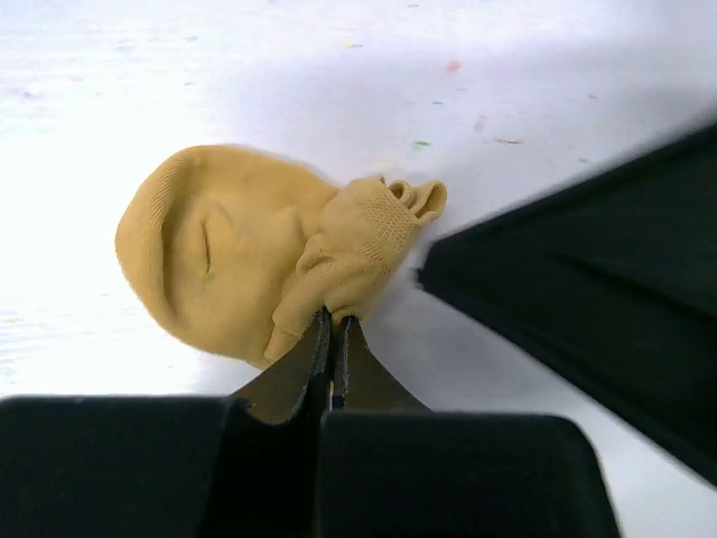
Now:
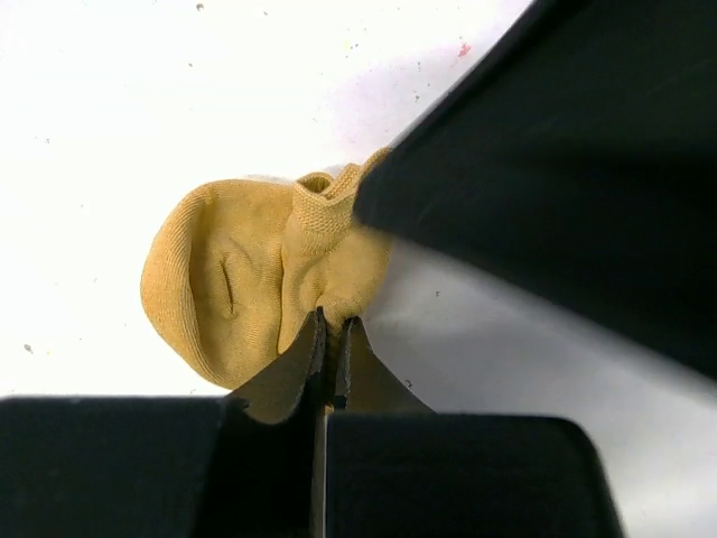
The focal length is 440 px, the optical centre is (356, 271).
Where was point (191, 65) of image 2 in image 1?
[193, 42]
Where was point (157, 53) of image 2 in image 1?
[158, 24]
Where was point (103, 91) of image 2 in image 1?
[97, 54]
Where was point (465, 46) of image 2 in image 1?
[454, 62]
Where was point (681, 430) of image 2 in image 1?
[604, 420]
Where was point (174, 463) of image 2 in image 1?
on the gripper
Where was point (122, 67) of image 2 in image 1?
[120, 33]
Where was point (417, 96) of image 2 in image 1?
[408, 104]
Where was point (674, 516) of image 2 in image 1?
hidden
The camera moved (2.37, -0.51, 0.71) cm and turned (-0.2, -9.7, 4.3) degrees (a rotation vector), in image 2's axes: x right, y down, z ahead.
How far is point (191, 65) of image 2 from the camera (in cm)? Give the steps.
Same point in image 1: (193, 42)
Lens distortion: small
Corrected for the turn = (193, 42) rotated by (0.2, 9.7, -4.3) degrees = (258, 61)
Disparity in x = 258 − 191 = 67 px
Pixels from centre = 258 − 356 = -98 px
Depth = (focal length × move right − pixels from centre × move ahead) / disparity = (440 × 2.37 − (-98) × 0.71) / 67 = (1042.8 − (-69.58)) / 67 = 1112.38 / 67 = 16.6 cm
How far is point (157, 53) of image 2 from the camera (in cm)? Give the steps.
Same point in image 1: (158, 24)
Lens distortion: small
Corrected for the turn = (158, 24) rotated by (0.2, 9.7, -4.3) degrees = (225, 49)
Disparity in x = 225 − 157 = 68 px
Pixels from centre = 225 − 356 = -131 px
Depth = (focal length × move right − pixels from centre × move ahead) / disparity = (440 × 2.37 − (-131) × 0.71) / 68 = (1042.8 − (-93.01)) / 68 = 1135.81 / 68 = 16.7 cm
